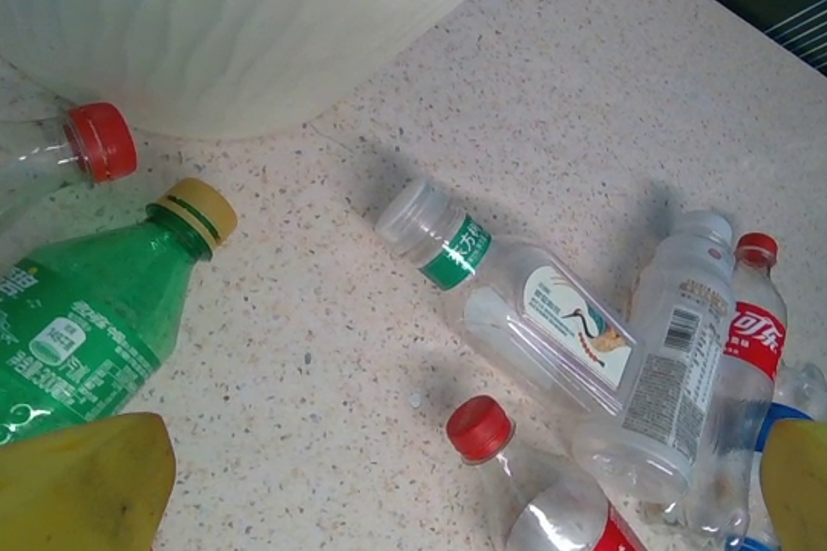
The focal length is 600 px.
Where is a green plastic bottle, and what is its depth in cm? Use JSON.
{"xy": [69, 334], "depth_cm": 18.8}
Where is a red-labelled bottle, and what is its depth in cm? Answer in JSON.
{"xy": [559, 536], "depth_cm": 28.2}
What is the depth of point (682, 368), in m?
0.345
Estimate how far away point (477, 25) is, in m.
0.408
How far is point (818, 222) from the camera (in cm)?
62.0
